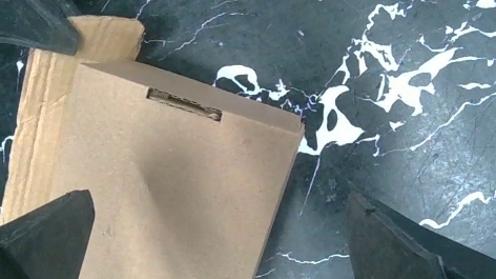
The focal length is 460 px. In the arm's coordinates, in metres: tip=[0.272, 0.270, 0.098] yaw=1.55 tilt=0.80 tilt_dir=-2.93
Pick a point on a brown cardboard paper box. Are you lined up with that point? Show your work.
Brown cardboard paper box: pixel (178, 151)
Where the gripper would land if it went straight down: (235, 186)
Gap right in the image ≈ -0.022 m
Gap up in the image ≈ 0.014 m
Image right, in the arm's axes = (cos(yaw), sin(yaw)) = (cos(1.55), sin(1.55)) = (0.021, 1.000)
Image up, in the arm's axes = (-sin(yaw), cos(yaw)) = (-1.000, 0.021)
Move = gap right * image right + gap up * image up = -0.022 * (0.021, 1.000) + 0.014 * (-1.000, 0.021) = (-0.014, -0.022) m
Target = tip + move = (0.272, 0.270) + (-0.014, -0.022) = (0.258, 0.248) m
Distance to move = sqrt((-0.014)^2 + (-0.022)^2) = 0.026 m
Lined up (within 0.02 m)? 0.026 >= 0.02, so no
